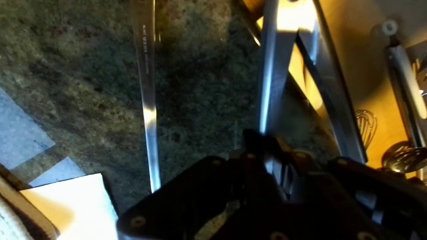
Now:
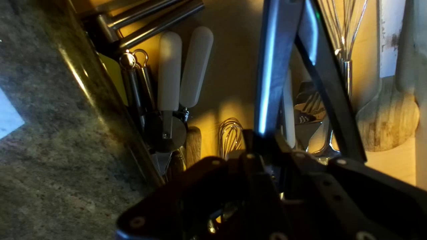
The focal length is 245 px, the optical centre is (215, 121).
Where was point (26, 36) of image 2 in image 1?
[252, 70]
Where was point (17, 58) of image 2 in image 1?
[246, 89]
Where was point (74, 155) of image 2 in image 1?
hidden
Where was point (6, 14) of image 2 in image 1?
[239, 59]
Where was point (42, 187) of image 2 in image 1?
hidden
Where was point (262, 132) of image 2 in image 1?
moved
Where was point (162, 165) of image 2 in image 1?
hidden
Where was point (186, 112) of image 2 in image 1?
hidden
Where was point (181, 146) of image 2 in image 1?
hidden
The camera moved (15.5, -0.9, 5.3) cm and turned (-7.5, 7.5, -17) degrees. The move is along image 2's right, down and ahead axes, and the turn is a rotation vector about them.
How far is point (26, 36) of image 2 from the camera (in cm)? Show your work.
Match in image 1: (252, 70)
Lens distortion: small
Corrected for the turn = (252, 70) rotated by (7.5, -7.5, 17) degrees = (239, 46)
Shift in x = 239 − 26 = 213 px
Pixels from centre = 239 − 215 = 24 px
Depth = (focal length × move right − pixels from centre × move ahead) ÷ shift = (245 × 15.5 − 24 × 5.3) ÷ 213 = (3797.5 − 127.2) ÷ 213 = 3670.3 ÷ 213 = 17.2 cm
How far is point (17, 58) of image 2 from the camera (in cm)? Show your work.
Match in image 1: (246, 89)
Lens distortion: small
Corrected for the turn = (246, 89) rotated by (7.5, -7.5, 17) degrees = (227, 63)
Shift in x = 227 − 17 = 210 px
Pixels from centre = 227 − 215 = 12 px
Depth = (focal length × move right − pixels from centre × move ahead) ÷ shift = (245 × 15.5 − 12 × 5.3) ÷ 210 = (3797.5 − 63.6) ÷ 210 = 3733.9 ÷ 210 = 17.8 cm
